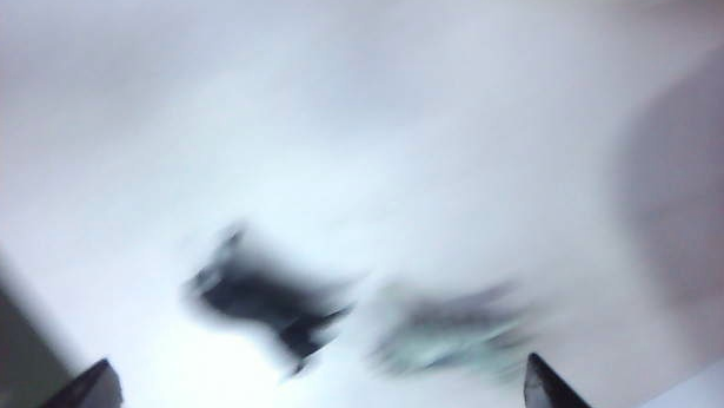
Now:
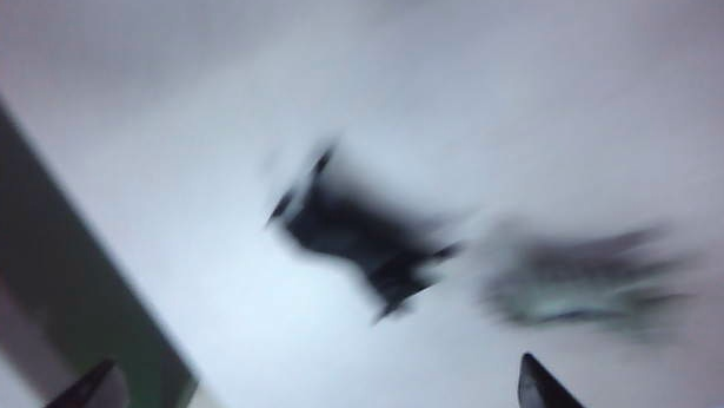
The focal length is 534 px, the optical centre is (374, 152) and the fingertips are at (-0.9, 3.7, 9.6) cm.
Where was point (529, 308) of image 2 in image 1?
[409, 358]
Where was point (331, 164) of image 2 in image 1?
[243, 240]
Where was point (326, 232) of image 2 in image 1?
[239, 300]
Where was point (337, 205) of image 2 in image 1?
[249, 275]
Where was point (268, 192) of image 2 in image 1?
[186, 269]
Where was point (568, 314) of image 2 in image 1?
[441, 361]
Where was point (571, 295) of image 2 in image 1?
[444, 344]
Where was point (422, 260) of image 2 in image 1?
[319, 322]
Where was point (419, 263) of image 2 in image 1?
[317, 325]
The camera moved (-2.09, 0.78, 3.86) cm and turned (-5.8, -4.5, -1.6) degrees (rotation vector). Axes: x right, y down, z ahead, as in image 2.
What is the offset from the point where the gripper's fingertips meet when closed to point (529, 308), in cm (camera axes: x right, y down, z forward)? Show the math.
Same point in image 1: (409, 358)
Lens distortion: small
With the camera's turn undone = (409, 358) rotated by (5.8, 4.5, 1.6) degrees = (445, 301)
Parallax in x = 445 - 529 = -84 px
Pixels from centre = 445 - 374 = 71 px
Depth = (focal length · move right - pixels from centre · move ahead) / parallax = (534 · (-2.09) - 71 · 3.86) / (-84) = (-1116.06 - 274.06) / (-84) = -1390.12 / (-84) = 16.5 cm
Right of the camera = (x - centre x) · depth / focal length = (529 - 374) · 16.5 / 534 = 4.8 cm
Down from the camera = (y - centre y) · depth / focal length = (308 - 152) · 16.5 / 534 = 4.8 cm
Offset = (right, down, depth) - fingertips = (4.8, 4.8, 16.5) - (-0.9, 3.7, 9.6) = (5.7, 1.1, 6.9) cm
Between the fingers? no
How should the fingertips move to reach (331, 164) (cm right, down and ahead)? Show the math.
Same point in image 1: (243, 240)
Lens distortion: small
With the camera's turn undone = (243, 240) rotated by (5.8, 4.5, 1.6) degrees = (286, 181)
Parallax in x = 286 - 331 = -45 px
Pixels from centre = 286 - 374 = -88 px
Depth = (focal length · move right - pixels from centre · move ahead) / parallax = (534 · (-2.09) - (-88) · 3.86) / (-45) = (-1116.06 - (-339.68)) / (-45) = -776.38 / (-45) = 17.3 cm
Right of the camera = (x - centre x) · depth / focal length = (331 - 374) · 17.3 / 534 = -1.4 cm
Down from the camera = (y - centre y) · depth / focal length = (164 - 152) · 17.3 / 534 = 0.4 cm
Offset = (right, down, depth) - fingertips = (-1.4, 0.4, 17.3) - (-0.9, 3.7, 9.6) = (-0.5, -3.3, 7.7) cm
Between the fingers? no
